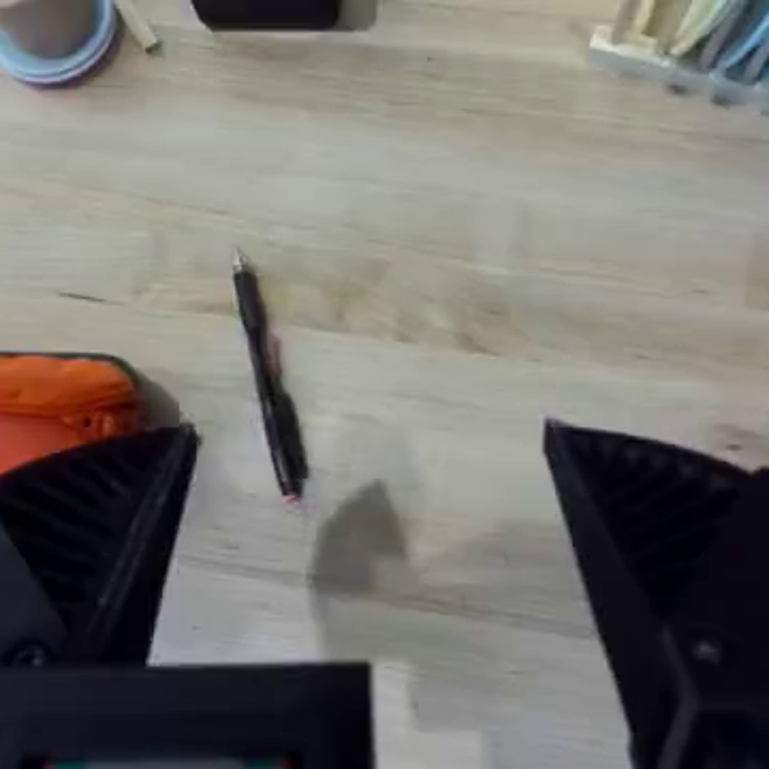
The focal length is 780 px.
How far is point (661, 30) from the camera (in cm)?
44.2
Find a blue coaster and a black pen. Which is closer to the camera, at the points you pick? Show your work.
Blue coaster: pixel (39, 71), depth: about 47.3 cm
Black pen: pixel (276, 404), depth: about 41.7 cm
Depths: 41.7 < 47.3
Answer: black pen
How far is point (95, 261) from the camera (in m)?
0.454
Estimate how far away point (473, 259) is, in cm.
43.5
